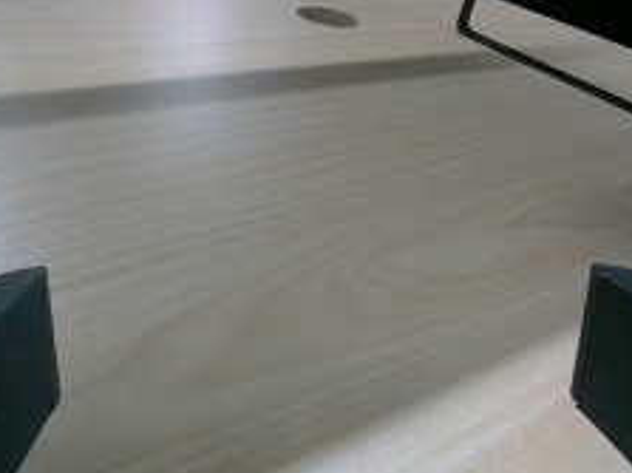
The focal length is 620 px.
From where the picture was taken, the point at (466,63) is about 21 inches away.
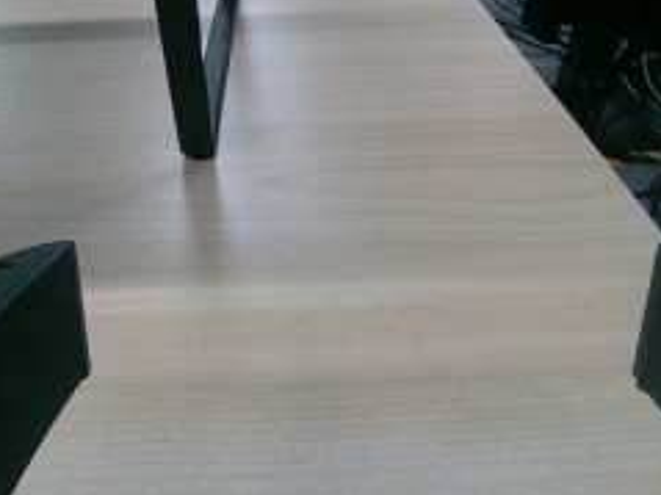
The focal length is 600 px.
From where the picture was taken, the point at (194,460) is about 6 inches away.
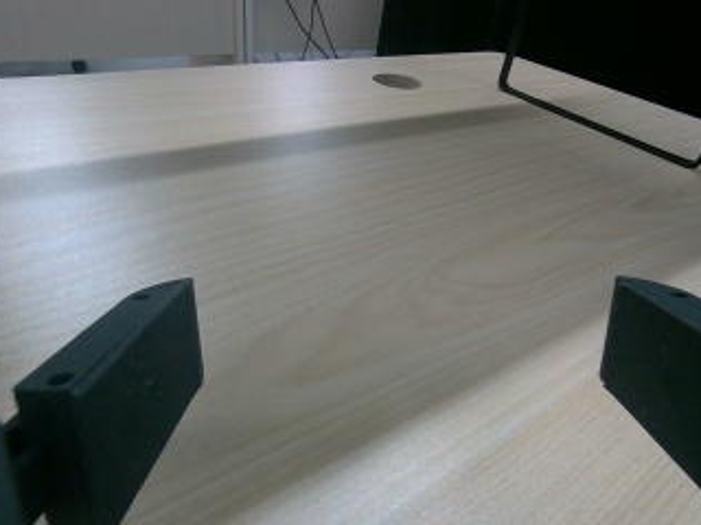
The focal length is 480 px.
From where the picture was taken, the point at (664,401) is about 3 inches away.
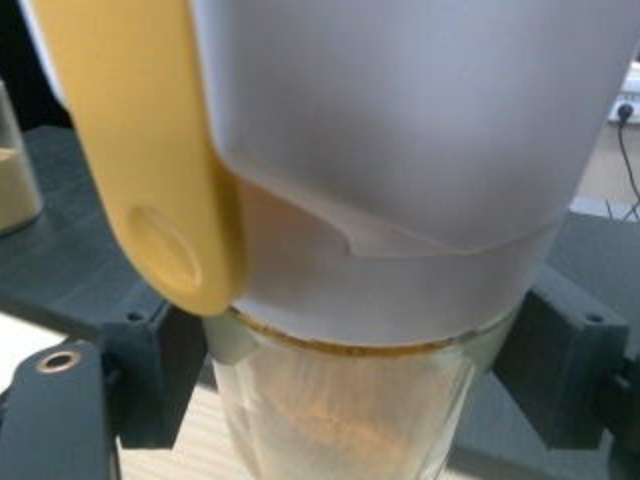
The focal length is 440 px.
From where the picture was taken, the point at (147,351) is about 3 inches away.
